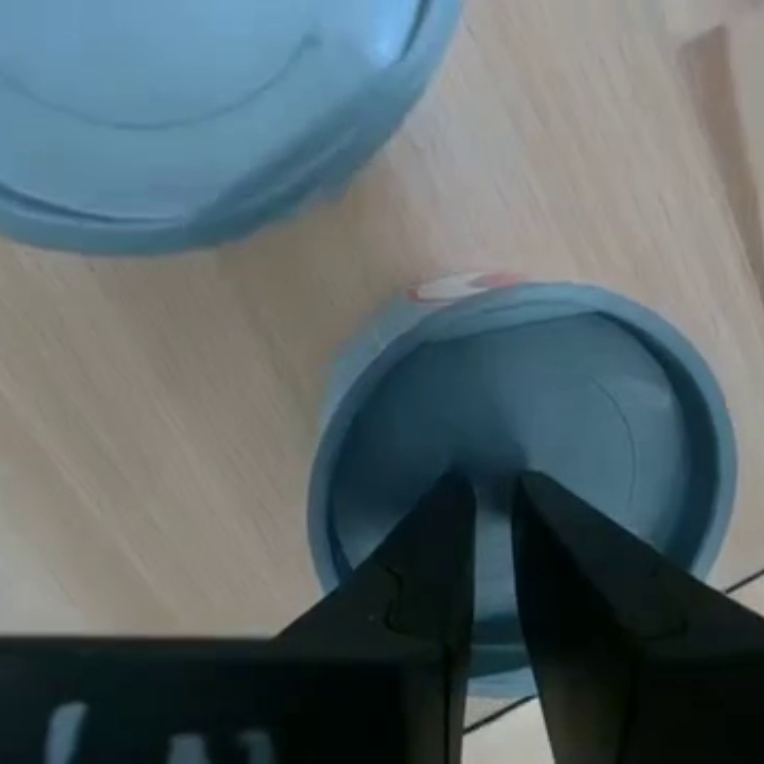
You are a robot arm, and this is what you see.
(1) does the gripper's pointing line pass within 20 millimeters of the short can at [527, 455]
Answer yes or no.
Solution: Yes
